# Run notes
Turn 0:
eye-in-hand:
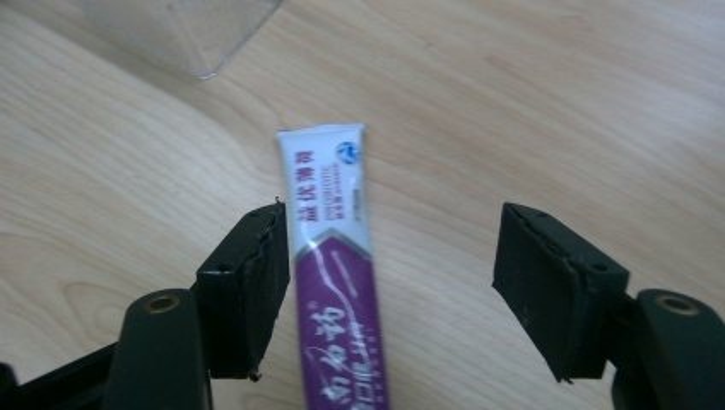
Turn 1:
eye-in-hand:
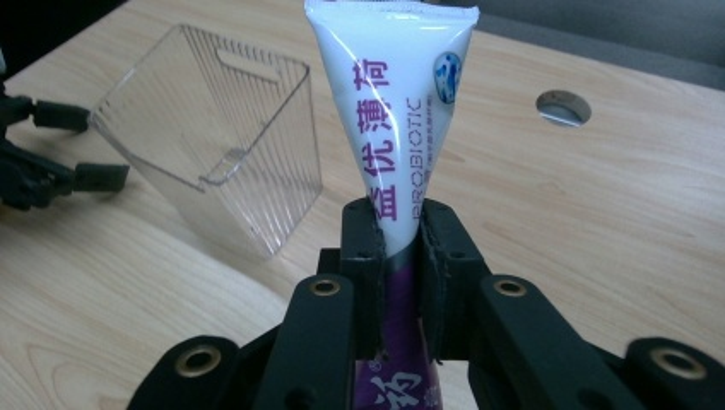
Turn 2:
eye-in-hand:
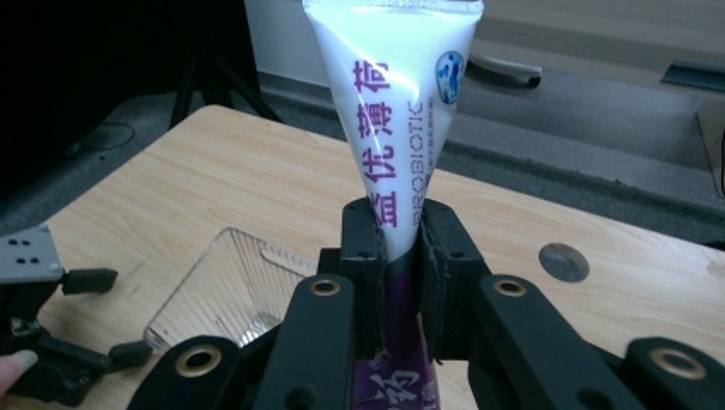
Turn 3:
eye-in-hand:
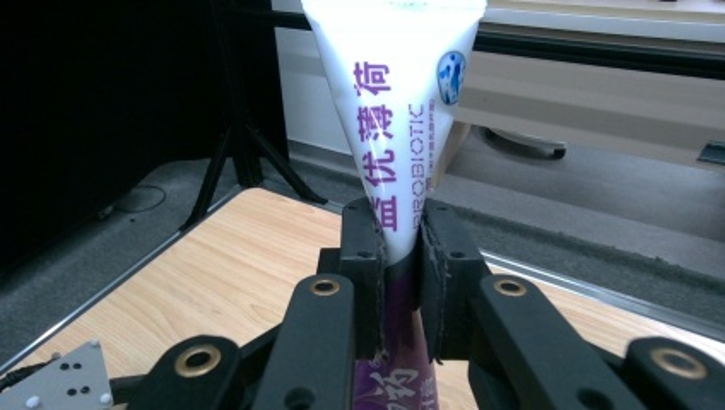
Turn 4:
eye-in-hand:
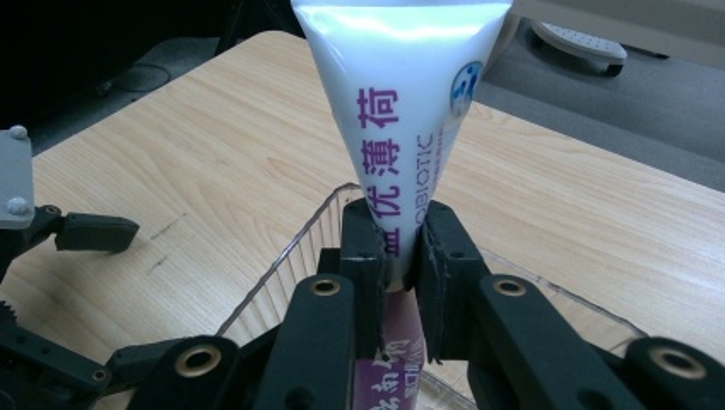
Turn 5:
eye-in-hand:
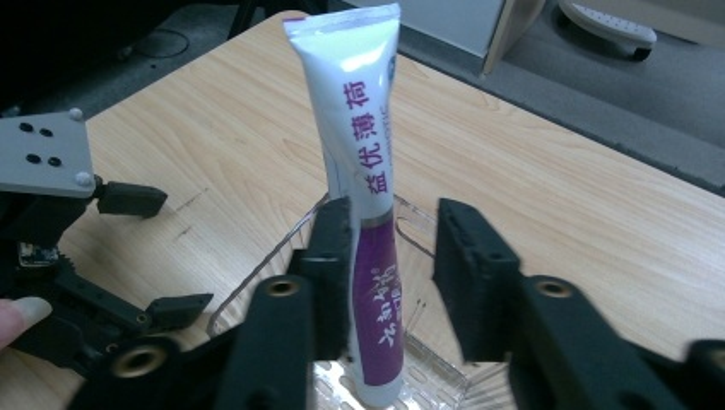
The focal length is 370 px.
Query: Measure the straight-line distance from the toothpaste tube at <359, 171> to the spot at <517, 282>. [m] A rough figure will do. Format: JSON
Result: {"estimate_m": 0.06}
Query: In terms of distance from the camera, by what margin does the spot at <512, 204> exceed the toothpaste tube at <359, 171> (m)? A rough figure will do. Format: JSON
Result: {"estimate_m": 0.19}
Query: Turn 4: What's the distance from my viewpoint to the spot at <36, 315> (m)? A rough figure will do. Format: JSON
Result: {"estimate_m": 0.22}
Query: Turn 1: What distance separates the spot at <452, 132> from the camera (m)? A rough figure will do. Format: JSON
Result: {"estimate_m": 0.34}
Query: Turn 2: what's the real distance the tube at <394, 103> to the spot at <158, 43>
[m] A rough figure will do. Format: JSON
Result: {"estimate_m": 1.78}
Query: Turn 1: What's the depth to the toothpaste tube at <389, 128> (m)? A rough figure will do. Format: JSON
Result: {"estimate_m": 0.08}
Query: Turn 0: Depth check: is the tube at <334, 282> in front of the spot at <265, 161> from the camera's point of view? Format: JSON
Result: {"estimate": true}
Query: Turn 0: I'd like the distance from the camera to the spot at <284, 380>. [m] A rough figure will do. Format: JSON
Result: {"estimate_m": 0.16}
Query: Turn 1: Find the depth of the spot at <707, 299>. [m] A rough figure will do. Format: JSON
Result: {"estimate_m": 0.25}
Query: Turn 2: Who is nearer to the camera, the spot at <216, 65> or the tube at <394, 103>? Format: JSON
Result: {"estimate": "tube at <394, 103>"}
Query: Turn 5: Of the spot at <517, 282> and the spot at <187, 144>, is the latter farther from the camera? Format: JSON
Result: {"estimate": true}
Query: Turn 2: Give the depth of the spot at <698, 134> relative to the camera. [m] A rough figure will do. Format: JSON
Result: {"estimate_m": 1.48}
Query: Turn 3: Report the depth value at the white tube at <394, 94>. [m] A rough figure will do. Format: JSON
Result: {"estimate_m": 0.08}
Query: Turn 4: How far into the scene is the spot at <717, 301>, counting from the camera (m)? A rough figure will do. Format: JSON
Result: {"estimate_m": 0.24}
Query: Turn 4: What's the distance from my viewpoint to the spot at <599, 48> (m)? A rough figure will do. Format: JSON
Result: {"estimate_m": 1.45}
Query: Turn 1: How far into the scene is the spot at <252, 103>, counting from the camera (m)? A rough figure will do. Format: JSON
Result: {"estimate_m": 0.27}
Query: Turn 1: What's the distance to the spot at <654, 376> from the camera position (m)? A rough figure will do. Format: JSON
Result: {"estimate_m": 0.05}
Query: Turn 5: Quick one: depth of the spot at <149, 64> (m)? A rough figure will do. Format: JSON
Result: {"estimate_m": 1.35}
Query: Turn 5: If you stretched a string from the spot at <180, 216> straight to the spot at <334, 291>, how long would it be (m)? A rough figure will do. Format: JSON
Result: {"estimate_m": 0.25}
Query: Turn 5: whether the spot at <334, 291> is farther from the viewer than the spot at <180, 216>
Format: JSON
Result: {"estimate": false}
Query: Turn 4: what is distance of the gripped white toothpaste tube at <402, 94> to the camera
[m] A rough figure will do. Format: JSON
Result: {"estimate_m": 0.07}
